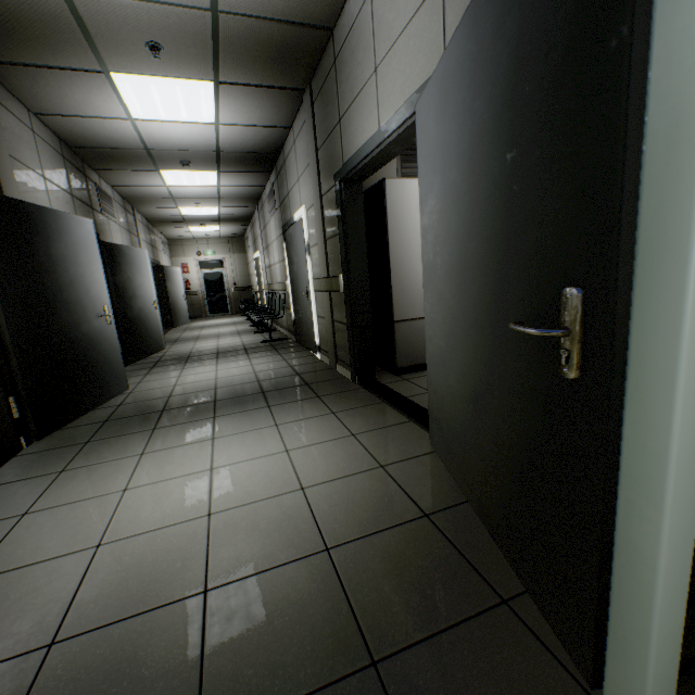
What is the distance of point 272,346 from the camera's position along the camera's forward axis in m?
6.60

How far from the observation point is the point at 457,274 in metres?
1.56

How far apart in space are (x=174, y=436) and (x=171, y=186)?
20.5 ft

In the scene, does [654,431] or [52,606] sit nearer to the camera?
[654,431]

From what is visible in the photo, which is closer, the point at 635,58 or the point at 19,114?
the point at 635,58

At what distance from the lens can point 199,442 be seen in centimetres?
271

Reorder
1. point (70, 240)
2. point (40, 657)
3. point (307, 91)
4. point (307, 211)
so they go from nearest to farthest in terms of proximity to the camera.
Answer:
point (40, 657) < point (70, 240) < point (307, 91) < point (307, 211)

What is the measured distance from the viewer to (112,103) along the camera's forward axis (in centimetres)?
390

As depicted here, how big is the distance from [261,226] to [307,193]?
5.28 m

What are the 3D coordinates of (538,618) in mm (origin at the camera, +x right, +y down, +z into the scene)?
(630, 895, 1148)

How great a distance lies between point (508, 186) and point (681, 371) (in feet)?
2.72

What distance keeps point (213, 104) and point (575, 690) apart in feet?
17.8

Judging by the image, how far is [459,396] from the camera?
5.51 feet

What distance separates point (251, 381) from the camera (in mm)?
4312

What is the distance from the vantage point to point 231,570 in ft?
4.77

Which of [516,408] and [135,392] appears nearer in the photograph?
[516,408]

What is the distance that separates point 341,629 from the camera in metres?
1.17

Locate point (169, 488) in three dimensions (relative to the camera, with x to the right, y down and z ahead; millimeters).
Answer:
(-1078, 854, 2109)

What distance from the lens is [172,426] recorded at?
3092 mm

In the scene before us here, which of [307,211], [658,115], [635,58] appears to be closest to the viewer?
[658,115]

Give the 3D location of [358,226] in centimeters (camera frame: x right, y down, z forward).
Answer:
(12, -122, 351)

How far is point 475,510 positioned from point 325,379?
8.76ft

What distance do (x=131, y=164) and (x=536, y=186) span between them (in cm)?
680
